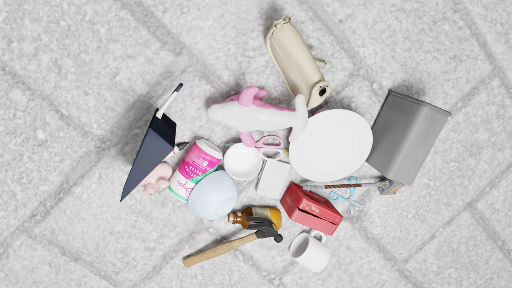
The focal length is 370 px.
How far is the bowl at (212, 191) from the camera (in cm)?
101.6
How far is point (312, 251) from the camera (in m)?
1.120
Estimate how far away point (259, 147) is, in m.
1.048
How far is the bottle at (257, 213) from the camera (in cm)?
110.3
